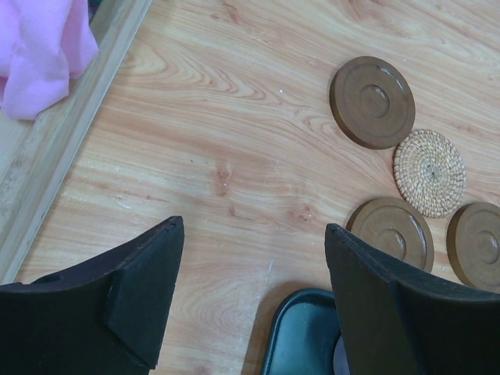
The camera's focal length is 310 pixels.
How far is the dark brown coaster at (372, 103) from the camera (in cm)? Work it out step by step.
True span ≈ 10.9 cm
Edges: (339, 70), (406, 136)
Span in the image = √((406 - 339)² + (136 - 70)²) = 94 px
Distance from the camera = focal length × true span / span in the image = 310 × 10.9 / 94 = 35.9 cm
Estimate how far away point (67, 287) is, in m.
0.065
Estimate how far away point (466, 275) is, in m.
0.349
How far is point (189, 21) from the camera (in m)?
0.306
